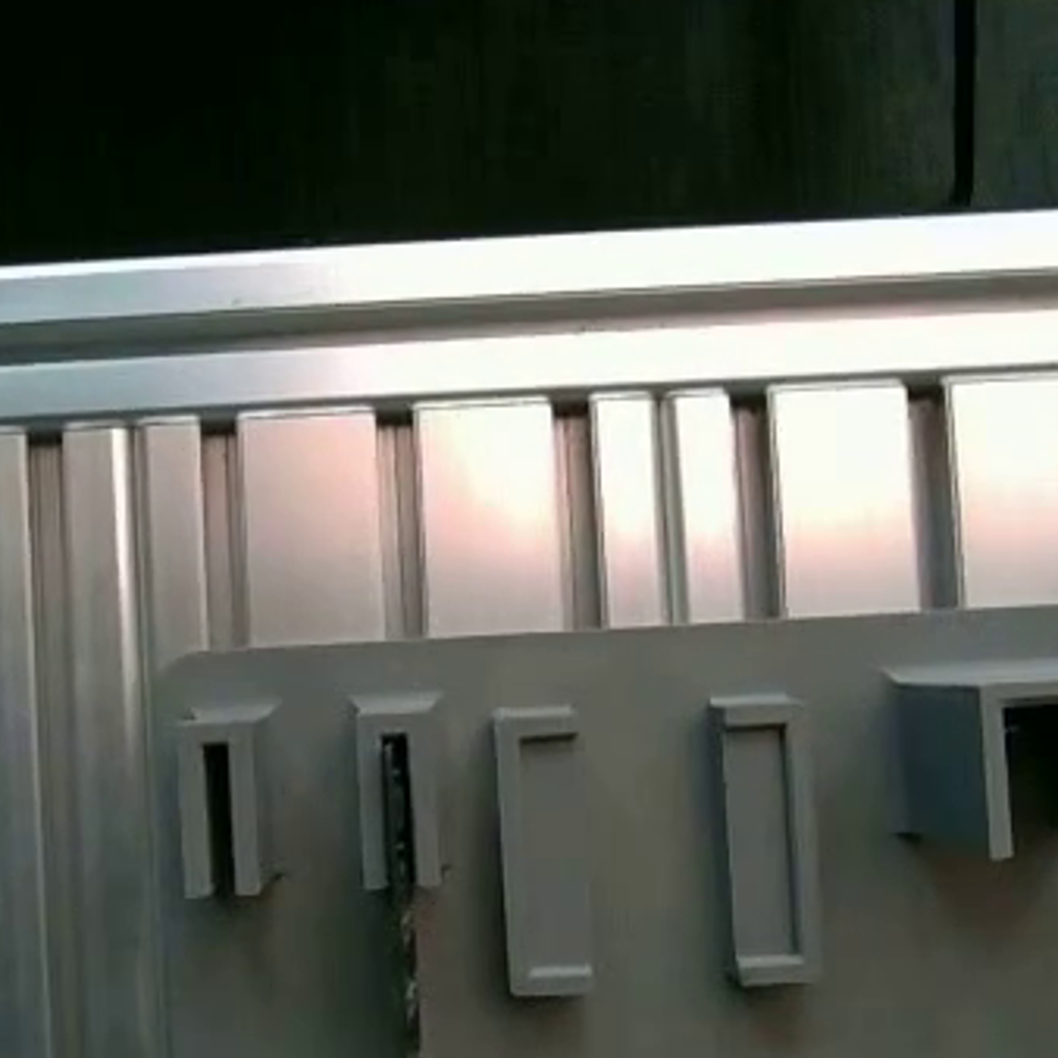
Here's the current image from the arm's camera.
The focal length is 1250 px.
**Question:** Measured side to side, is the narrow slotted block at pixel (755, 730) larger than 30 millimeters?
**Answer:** No.

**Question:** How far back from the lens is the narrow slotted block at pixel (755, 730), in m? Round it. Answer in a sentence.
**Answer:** Looking through the camera, the narrow slotted block at pixel (755, 730) is about 0.26 meters away.

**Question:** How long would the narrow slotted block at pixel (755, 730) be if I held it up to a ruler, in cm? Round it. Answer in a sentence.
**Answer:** Taking its longest dimension, the narrow slotted block at pixel (755, 730) measures about 6 centimeters.

